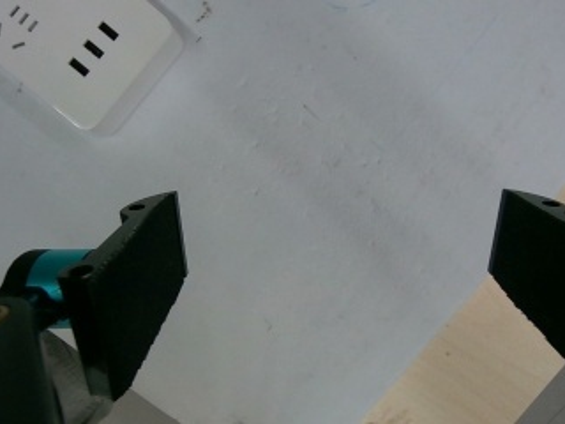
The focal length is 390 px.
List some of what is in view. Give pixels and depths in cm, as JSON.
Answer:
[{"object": "table", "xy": [323, 177], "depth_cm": 27.0}]

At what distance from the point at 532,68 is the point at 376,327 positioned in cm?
21.9

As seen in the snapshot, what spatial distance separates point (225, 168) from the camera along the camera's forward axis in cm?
26.8

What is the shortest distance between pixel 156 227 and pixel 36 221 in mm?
228

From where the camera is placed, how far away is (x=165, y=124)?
0.868ft

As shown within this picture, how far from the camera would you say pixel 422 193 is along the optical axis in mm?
272

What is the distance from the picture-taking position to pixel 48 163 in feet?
0.871

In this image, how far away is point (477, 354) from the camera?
0.983 feet

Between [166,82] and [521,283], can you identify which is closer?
[521,283]

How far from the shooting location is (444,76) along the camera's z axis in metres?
0.265

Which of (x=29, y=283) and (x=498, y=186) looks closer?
(x=29, y=283)

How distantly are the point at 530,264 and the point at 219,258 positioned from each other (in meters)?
0.214

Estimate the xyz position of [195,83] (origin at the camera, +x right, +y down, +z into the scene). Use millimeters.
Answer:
(-59, -87, 262)

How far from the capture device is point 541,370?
0.302 m

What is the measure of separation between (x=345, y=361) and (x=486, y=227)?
144mm

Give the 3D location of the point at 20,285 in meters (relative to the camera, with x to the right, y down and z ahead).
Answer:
(-0.050, 0.014, 0.075)

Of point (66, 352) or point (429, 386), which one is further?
point (429, 386)

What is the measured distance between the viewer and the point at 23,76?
0.765 ft
